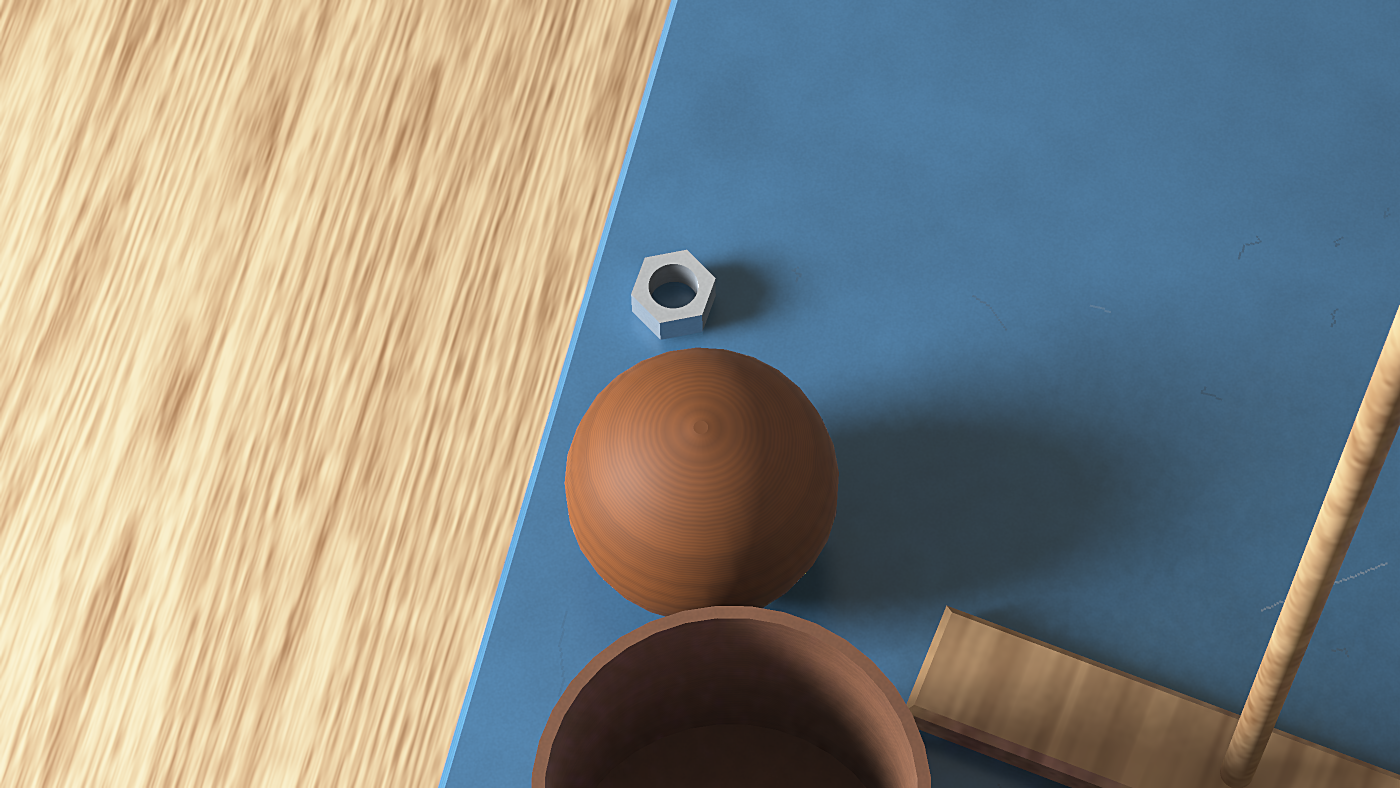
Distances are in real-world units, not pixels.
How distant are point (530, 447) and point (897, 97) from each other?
0.862m

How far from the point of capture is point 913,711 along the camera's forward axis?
0.852 metres

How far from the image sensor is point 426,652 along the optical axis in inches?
68.30

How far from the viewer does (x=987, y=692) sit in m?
0.853

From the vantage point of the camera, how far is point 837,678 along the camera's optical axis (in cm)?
80.6

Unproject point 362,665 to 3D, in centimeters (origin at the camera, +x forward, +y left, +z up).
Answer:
(173.2, 16.7, -13.4)

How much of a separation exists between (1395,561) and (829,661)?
16.6 cm

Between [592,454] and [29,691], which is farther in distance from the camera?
[29,691]

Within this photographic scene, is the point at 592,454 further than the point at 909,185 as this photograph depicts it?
No

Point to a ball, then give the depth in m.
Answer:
(701, 482), 0.820 m

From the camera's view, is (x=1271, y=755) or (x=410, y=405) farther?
(x=410, y=405)

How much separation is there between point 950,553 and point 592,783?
0.110 metres

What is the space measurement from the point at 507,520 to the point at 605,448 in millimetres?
938

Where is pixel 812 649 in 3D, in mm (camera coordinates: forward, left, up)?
(799, -26, -58)

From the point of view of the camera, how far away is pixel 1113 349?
905 millimetres

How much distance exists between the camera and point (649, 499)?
82.3cm

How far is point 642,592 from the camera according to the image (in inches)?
32.95

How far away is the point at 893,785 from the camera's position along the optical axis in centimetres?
82.2
